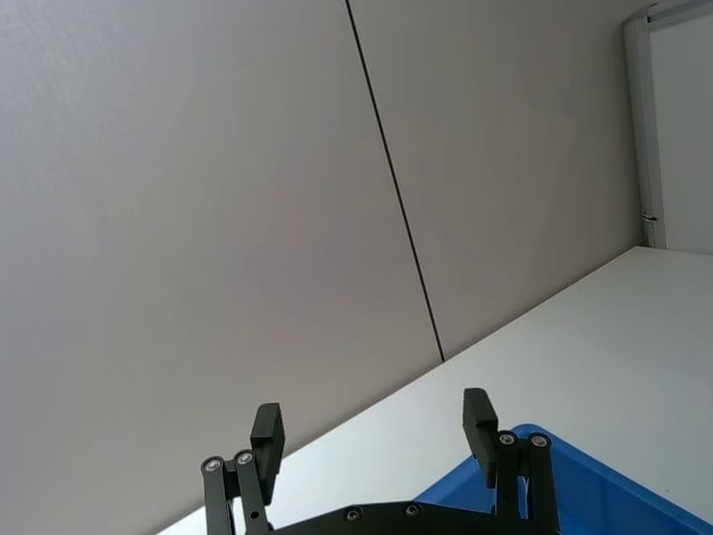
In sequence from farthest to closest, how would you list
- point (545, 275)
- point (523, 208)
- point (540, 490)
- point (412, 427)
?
point (545, 275)
point (523, 208)
point (412, 427)
point (540, 490)

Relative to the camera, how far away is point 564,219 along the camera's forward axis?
0.674 metres

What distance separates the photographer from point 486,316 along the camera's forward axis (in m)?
0.635

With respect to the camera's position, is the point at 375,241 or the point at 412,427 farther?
the point at 375,241

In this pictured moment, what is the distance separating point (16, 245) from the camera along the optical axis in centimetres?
37.6

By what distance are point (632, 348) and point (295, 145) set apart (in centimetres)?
44.7

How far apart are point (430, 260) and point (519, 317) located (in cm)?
17.6

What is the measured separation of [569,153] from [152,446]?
0.660 metres

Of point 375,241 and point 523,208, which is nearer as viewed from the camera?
point 375,241

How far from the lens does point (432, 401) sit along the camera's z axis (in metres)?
0.529

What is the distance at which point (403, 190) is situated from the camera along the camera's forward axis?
1.775 feet

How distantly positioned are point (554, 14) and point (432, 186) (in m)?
0.303

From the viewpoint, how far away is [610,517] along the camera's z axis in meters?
0.303

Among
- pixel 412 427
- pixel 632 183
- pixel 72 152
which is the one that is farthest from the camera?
pixel 632 183

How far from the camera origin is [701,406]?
1.353 ft

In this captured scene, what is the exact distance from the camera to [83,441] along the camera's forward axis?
0.424 meters

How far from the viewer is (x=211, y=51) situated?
1.381ft

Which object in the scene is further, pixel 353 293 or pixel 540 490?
pixel 353 293

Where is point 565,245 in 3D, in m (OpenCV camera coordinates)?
(0.323, -0.033, 0.685)

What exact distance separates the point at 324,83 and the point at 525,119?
0.297m

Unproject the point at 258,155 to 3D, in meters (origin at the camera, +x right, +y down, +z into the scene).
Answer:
(-0.100, -0.115, 0.456)

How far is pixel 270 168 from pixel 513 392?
363 millimetres

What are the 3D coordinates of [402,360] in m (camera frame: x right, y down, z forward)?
(0.060, 0.120, 0.580)
